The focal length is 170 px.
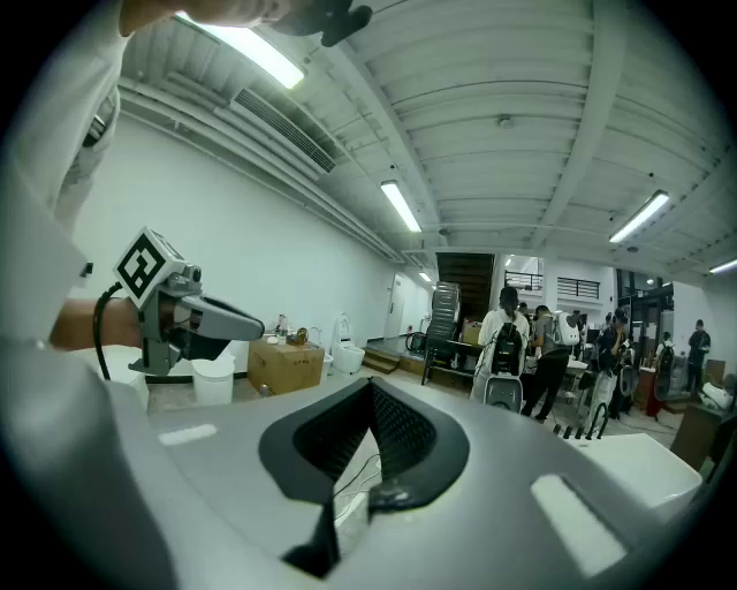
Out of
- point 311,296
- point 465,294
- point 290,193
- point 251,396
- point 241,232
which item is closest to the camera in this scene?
point 251,396

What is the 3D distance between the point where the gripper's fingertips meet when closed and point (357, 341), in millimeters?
3782

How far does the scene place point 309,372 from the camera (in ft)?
5.454

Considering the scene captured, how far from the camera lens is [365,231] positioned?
2790mm

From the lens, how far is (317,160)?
1.540 m

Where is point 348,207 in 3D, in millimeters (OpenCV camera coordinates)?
(-424, -1440, 2825)

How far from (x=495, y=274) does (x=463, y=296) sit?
42.45 inches

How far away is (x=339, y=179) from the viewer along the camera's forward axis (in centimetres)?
209.0

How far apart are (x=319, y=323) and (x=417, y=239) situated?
260.3 cm

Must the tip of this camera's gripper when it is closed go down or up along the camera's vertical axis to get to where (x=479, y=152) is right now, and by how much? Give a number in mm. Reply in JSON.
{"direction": "up", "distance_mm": 1382}

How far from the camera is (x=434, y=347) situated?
2649 millimetres

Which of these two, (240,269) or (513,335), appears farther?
(240,269)

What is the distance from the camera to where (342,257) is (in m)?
3.082

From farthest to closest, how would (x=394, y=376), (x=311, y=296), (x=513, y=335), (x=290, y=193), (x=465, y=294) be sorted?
(x=465, y=294), (x=394, y=376), (x=311, y=296), (x=290, y=193), (x=513, y=335)

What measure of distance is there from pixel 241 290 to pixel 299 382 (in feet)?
3.988

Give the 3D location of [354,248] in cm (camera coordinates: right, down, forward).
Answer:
(-36.5, -83.5, 332.7)

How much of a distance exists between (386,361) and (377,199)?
2962 mm

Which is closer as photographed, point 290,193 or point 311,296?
point 290,193

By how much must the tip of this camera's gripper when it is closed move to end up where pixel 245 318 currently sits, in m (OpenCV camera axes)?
(-0.146, -0.020, 0.074)

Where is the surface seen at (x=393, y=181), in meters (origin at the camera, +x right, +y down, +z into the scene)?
(0.208, -1.113, 1.588)

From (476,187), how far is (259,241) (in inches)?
105.81

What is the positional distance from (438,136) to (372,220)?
2014 millimetres

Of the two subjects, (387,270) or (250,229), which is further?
(387,270)

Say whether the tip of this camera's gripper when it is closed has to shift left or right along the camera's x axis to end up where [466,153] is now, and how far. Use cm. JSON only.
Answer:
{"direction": "right", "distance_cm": 93.0}

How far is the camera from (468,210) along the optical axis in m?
2.214

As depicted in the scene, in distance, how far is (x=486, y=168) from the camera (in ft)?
4.596

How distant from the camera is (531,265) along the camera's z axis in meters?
6.002
